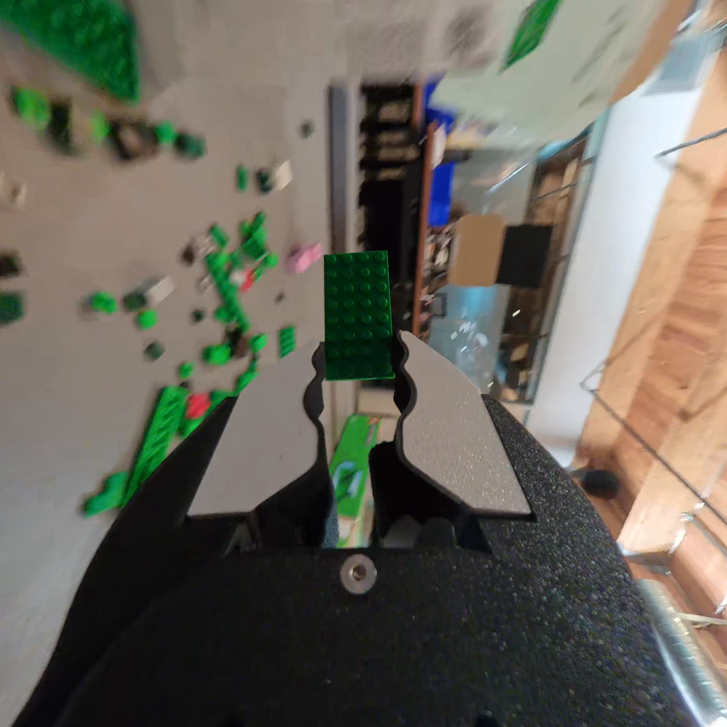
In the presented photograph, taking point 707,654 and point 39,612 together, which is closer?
point 39,612

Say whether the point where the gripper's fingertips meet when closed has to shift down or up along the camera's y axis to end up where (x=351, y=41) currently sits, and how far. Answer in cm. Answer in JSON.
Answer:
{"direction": "up", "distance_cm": 12.2}

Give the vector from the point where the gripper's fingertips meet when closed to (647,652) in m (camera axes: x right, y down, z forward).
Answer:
(0.043, 0.052, -0.099)

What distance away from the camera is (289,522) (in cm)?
6.3

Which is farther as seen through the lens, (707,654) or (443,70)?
(707,654)

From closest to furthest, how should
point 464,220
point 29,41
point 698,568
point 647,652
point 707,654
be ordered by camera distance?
1. point 647,652
2. point 29,41
3. point 464,220
4. point 707,654
5. point 698,568

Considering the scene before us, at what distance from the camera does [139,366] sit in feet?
0.543

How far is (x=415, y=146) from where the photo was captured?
1.607 meters

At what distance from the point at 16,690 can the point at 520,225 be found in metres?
1.821

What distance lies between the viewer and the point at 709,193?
2866 mm

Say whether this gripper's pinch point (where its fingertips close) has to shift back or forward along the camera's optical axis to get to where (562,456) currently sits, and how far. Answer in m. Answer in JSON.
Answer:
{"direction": "forward", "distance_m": 4.053}

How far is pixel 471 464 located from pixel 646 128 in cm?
441.1

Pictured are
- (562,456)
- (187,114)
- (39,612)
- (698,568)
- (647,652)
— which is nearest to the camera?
(647,652)

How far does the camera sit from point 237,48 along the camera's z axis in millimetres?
158

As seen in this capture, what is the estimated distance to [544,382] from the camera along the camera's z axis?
3.928m

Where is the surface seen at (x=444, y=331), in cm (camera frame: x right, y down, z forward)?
(107.2, -41.9, 404.4)

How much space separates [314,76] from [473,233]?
1392 mm

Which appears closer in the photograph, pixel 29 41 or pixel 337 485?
pixel 29 41

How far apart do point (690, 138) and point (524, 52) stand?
13.740ft

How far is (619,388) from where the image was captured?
145.11 inches

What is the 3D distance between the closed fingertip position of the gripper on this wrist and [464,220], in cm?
165.4

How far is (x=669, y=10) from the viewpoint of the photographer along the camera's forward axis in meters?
0.295

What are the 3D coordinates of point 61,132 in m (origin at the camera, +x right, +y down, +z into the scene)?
(-0.116, -0.089, 0.117)

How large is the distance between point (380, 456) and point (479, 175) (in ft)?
13.213

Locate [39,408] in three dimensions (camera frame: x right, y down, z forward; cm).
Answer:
(-13.1, 1.8, 12.3)

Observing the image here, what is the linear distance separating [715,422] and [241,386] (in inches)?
149.72

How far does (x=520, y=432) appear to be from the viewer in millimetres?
81
